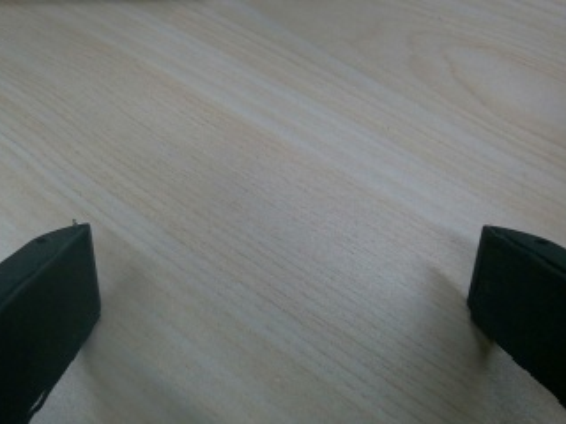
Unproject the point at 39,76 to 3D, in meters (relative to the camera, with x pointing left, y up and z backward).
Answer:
(0.085, 0.047, -0.126)

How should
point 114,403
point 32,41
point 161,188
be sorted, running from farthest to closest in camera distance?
point 32,41
point 161,188
point 114,403

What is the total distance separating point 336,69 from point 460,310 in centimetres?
8.7

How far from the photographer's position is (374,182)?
11.7 cm

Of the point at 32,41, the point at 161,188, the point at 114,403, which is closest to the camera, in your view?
the point at 114,403

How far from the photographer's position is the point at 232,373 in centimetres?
9.0

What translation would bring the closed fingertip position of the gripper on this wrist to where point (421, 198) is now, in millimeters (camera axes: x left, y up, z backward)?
(-41, 10, -3)

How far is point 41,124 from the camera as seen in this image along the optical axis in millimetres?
117

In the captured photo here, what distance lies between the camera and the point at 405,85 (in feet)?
0.45

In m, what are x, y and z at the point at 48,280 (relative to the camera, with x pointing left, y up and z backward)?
(0.040, -0.012, -0.063)

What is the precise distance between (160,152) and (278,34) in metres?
0.07

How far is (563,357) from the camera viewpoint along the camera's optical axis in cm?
6.9

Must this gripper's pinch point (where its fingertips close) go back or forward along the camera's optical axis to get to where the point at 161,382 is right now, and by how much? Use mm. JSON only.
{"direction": "back", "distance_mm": 25}

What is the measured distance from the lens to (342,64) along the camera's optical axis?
0.453 ft

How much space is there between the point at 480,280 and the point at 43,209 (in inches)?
4.46

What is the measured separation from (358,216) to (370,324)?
30mm

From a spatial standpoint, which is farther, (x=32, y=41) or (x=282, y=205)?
(x=32, y=41)

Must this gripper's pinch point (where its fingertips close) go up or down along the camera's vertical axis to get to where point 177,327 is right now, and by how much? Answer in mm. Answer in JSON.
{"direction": "down", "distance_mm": 22}

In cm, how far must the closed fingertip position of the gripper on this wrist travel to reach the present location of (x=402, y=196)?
3.8

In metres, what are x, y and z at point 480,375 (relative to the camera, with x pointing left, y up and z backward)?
(-0.046, -0.039, -0.095)

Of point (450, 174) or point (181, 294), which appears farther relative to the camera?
point (450, 174)

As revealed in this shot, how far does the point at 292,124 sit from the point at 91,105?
67 millimetres

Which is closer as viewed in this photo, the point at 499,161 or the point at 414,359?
the point at 414,359

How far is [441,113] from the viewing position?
13.1 cm

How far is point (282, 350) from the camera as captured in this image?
93 millimetres

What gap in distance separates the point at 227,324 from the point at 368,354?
35mm

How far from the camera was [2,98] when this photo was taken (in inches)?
4.77
